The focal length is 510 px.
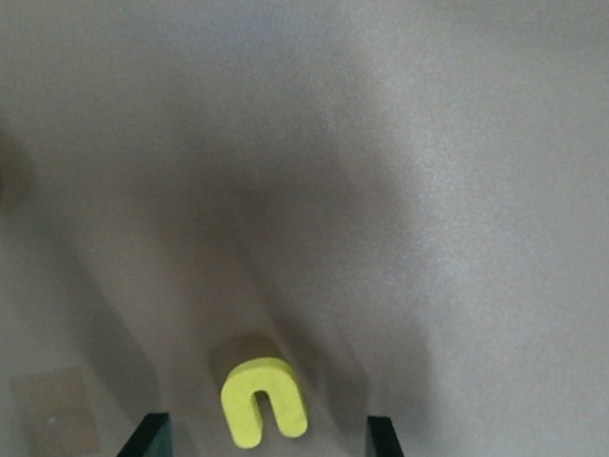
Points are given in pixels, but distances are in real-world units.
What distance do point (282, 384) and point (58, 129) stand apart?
0.099 metres

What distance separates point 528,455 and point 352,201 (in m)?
0.100

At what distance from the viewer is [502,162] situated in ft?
0.489

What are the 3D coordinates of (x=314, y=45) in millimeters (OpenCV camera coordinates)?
(3, -51, 145)

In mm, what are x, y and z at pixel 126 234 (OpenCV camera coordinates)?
(-53, 2, 152)

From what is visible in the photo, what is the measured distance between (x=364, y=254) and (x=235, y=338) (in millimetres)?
47

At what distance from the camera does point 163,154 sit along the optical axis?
5.86 inches

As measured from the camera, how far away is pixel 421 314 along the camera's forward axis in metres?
0.154

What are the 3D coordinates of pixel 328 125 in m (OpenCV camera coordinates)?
(0.007, -0.029, 0.148)

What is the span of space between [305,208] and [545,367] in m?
0.090

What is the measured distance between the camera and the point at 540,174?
0.491 ft

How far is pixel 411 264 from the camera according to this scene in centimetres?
15.3

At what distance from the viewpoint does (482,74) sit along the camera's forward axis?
0.480 feet

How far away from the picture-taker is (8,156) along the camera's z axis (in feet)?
0.489

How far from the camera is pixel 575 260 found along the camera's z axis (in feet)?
0.500

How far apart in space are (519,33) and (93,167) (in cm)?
12.8

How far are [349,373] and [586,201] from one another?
0.288ft

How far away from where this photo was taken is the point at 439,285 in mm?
153
